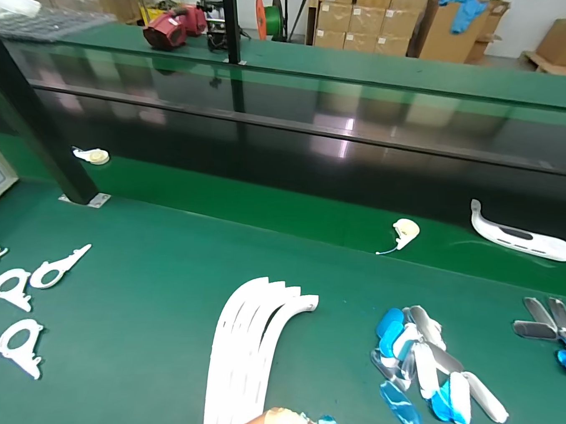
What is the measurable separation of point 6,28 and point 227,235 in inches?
64.01

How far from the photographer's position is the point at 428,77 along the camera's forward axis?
74.22 inches

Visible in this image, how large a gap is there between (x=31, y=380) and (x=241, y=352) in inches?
11.10

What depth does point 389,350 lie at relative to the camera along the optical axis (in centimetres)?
38.6

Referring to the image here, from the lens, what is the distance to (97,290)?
0.444m

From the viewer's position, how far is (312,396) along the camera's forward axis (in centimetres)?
35.6

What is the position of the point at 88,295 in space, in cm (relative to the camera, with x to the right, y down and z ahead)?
(-32.2, 13.8, 43.8)

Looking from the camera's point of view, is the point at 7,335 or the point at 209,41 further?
the point at 209,41

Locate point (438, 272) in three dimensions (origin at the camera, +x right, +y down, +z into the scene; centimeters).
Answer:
(26.8, 10.5, 45.8)

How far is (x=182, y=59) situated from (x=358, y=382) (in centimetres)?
141.3

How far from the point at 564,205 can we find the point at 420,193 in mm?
943

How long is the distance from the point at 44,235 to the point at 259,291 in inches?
17.53

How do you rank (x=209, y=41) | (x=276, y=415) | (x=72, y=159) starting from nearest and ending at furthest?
(x=276, y=415) → (x=72, y=159) → (x=209, y=41)

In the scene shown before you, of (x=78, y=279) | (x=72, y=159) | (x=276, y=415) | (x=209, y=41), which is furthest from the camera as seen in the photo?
(x=209, y=41)

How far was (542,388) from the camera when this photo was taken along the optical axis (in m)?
0.368

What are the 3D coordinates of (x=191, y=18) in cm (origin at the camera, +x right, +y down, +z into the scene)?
(-44.7, -94.5, 125.7)

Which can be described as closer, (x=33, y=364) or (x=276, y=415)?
(x=276, y=415)

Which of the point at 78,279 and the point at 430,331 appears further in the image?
the point at 78,279

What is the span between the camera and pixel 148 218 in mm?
530

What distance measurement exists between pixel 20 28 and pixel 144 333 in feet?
5.475

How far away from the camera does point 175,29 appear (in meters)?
1.159

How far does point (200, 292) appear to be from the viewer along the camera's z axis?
18.41 inches

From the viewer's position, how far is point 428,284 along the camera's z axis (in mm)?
451
